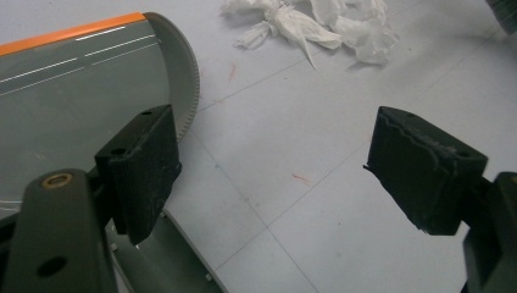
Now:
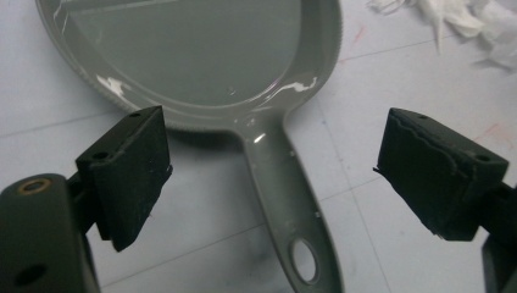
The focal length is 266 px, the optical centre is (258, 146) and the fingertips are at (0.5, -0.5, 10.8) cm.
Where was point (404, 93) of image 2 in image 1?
[293, 112]
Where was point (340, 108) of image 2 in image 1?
[231, 146]
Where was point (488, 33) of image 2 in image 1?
[348, 41]
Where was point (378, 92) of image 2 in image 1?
[267, 118]
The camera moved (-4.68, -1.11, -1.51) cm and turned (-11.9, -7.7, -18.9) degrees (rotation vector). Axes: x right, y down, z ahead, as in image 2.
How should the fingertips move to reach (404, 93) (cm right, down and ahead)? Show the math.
Same point in image 1: (293, 112)
Lens distortion: small
With the camera's turn undone = (293, 112) rotated by (11.9, 7.7, 18.9) degrees = (352, 73)
Shift in x = 352 - 404 = -52 px
Pixels from centre = 352 - 258 = 94 px
Depth = (focal length · move right - pixels from centre · move ahead) / shift = (266 · (-4.68) - 94 · (-1.51)) / (-52) = (-1244.88 - (-141.94)) / (-52) = -1102.94 / (-52) = 21.2 cm
Right of the camera = (x - centre x) · depth / focal length = (404 - 258) · 21.2 / 266 = 11.6 cm
Down from the camera = (y - centre y) · depth / focal length = (93 - 146) · 21.2 / 266 = -4.2 cm
From the fingertips = (right, down, depth) - fingertips = (11.6, -4.2, 21.2) - (0.5, -0.5, 10.8) = (11.1, -3.7, 10.4) cm
Between the fingers? no
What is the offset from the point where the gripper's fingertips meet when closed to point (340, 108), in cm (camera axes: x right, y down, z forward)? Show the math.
Same point in image 1: (231, 146)
Lens distortion: small
With the camera's turn undone = (231, 146) rotated by (11.9, 7.7, 18.9) degrees = (277, 88)
Shift in x = 277 - 340 = -63 px
Pixels from centre = 277 - 258 = 19 px
Depth = (focal length · move right - pixels from centre · move ahead) / shift = (266 · (-4.68) - 19 · (-1.51)) / (-63) = (-1244.88 - (-28.69)) / (-63) = -1216.19 / (-63) = 19.3 cm
Right of the camera = (x - centre x) · depth / focal length = (340 - 258) · 19.3 / 266 = 5.9 cm
Down from the camera = (y - centre y) · depth / focal length = (108 - 146) · 19.3 / 266 = -2.8 cm
From the fingertips = (right, down, depth) - fingertips = (5.9, -2.8, 19.3) - (0.5, -0.5, 10.8) = (5.4, -2.3, 8.5) cm
Between the fingers? no
